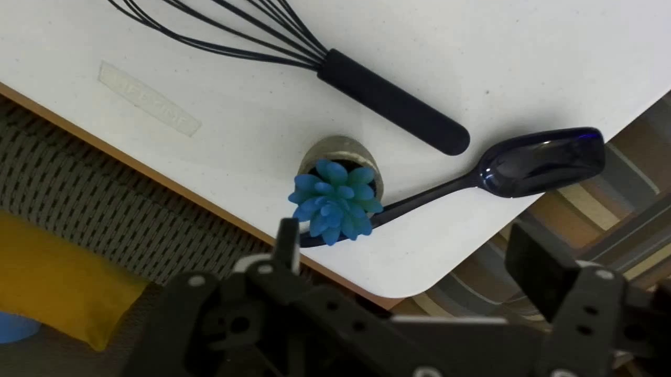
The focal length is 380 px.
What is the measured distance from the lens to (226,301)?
0.357ft

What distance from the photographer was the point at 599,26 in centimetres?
26.4

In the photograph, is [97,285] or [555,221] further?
[97,285]

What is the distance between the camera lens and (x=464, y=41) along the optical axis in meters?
0.267

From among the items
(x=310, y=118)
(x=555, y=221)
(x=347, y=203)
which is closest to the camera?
(x=347, y=203)

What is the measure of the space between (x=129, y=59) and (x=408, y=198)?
238mm

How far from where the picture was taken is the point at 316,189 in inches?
9.92

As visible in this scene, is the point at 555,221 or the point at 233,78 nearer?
the point at 233,78

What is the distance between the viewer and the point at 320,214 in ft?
0.841

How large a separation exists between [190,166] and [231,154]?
37 mm

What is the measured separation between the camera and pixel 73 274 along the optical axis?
0.508 m

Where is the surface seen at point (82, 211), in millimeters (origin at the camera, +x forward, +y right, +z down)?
(407, -268, 23)

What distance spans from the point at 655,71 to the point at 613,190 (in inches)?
5.75

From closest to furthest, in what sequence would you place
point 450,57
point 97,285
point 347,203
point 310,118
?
point 347,203 → point 450,57 → point 310,118 → point 97,285

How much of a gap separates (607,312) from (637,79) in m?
0.272

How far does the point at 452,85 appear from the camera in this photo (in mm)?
283

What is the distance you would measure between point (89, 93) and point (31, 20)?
0.180 feet

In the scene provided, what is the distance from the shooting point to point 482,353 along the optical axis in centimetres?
8.5

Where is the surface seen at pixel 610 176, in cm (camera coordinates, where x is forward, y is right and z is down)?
(37.9, 27.1, -1.4)

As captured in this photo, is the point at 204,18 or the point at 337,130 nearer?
the point at 204,18

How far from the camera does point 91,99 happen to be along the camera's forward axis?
0.941 feet

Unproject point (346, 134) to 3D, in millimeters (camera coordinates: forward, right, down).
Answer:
(302, 9, -44)

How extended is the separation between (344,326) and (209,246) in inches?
15.21
